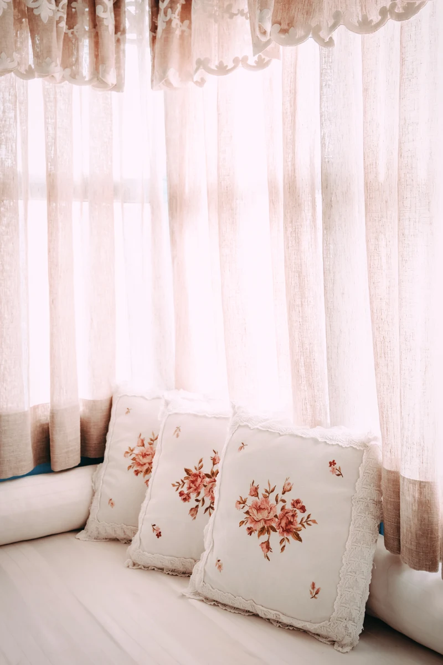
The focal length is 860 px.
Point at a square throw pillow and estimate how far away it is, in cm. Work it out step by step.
Pixel: (293, 527)
Opposite edges: (293, 428), (293, 627)
Span in the image = 627 − 428 = 199 px
Physical span ≈ 44.0 cm
Distance = focal length × physical span ÷ span in the image = 860 × 44.0 ÷ 199 = 190.2 cm
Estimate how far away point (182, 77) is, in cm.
229.1
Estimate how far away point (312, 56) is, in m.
1.993
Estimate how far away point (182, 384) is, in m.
2.453
